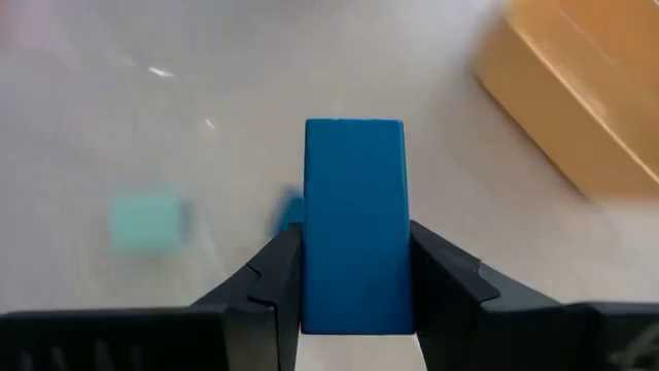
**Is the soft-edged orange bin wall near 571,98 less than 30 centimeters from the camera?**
Yes.

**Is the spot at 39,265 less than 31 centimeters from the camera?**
Yes.

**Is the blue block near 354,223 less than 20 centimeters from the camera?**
Yes.

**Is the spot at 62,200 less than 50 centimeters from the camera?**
Yes.

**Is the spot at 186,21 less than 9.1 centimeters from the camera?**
No.

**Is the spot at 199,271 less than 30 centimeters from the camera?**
Yes.

